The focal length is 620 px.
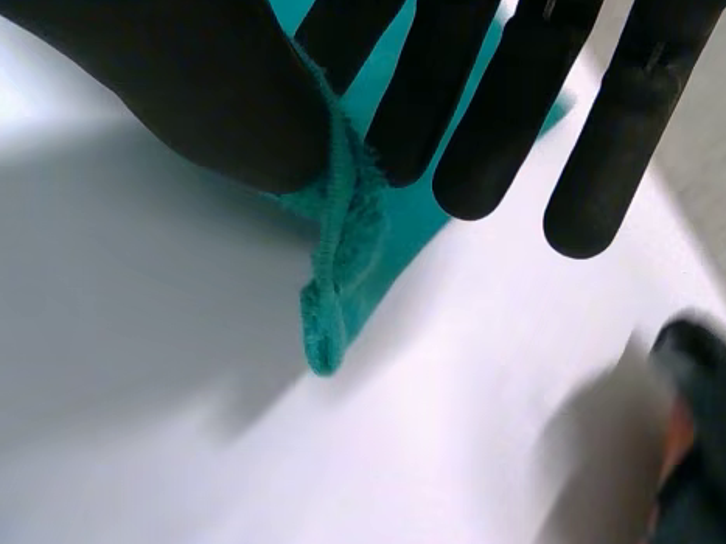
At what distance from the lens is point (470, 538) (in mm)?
218

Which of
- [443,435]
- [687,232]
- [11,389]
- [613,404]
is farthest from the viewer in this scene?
[687,232]

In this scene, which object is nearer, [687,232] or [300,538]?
[300,538]

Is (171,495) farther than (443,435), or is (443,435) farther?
(443,435)

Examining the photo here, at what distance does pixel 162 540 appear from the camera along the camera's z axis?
16.2 cm

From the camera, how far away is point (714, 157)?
532 millimetres

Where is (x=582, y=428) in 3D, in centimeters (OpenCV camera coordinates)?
(10.2, 7.2, 28.4)

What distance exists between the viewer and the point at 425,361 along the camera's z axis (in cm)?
23.3

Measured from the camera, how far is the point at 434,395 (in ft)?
0.755

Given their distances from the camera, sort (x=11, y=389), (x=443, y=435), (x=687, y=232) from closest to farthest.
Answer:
(x=11, y=389) → (x=443, y=435) → (x=687, y=232)

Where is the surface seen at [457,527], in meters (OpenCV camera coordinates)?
(0.033, 0.089, 0.216)

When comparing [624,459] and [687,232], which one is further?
[687,232]

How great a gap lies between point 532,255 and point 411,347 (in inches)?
4.41

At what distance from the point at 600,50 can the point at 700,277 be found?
0.228m

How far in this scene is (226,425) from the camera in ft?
0.587

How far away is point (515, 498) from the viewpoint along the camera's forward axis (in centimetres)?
23.8

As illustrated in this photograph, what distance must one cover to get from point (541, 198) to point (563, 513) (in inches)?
6.64

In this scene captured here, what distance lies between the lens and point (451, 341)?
24.8 cm

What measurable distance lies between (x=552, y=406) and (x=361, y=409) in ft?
0.368

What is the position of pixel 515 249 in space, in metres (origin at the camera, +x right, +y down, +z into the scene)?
(0.076, -0.011, 0.303)

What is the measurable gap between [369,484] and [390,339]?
0.051 metres

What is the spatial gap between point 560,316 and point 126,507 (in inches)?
8.82

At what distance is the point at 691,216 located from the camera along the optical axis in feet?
1.827
